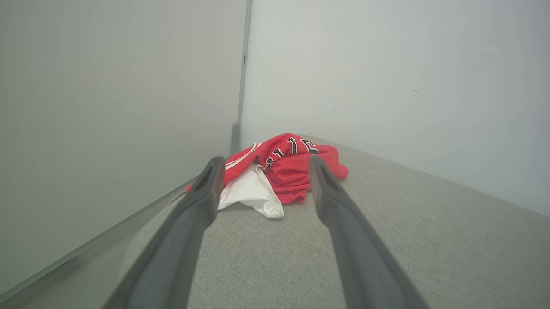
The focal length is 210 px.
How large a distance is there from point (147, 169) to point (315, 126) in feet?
1.884

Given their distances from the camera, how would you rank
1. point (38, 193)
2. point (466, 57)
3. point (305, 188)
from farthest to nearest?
point (466, 57) > point (38, 193) > point (305, 188)

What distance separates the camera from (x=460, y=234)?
0.966ft

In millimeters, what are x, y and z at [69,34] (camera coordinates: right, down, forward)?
(-387, -216, 378)

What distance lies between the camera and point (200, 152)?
811 millimetres

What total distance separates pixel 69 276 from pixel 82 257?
49 millimetres

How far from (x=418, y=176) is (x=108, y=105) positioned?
2.341 feet

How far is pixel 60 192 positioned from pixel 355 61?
84.2 centimetres

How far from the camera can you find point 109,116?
1.596 ft

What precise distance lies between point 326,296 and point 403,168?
36.9 centimetres

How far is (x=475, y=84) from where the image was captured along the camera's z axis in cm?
51.6

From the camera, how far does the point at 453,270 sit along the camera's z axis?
0.243 meters

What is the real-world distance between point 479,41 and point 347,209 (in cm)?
69.9

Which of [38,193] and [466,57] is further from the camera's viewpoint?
[466,57]

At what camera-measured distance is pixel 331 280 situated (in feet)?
0.751

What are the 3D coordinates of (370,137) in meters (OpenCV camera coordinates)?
(0.320, -0.034, 0.691)

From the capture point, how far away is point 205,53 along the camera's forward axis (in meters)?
0.666

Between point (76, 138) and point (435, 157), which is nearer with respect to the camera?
point (76, 138)

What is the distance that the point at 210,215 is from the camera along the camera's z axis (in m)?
0.082

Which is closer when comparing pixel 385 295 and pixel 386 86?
pixel 385 295

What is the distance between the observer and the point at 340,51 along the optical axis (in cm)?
66.3

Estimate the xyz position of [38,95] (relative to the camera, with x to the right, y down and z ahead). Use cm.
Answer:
(-43.6, -9.7, 36.6)

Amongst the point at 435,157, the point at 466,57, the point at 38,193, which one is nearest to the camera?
the point at 38,193
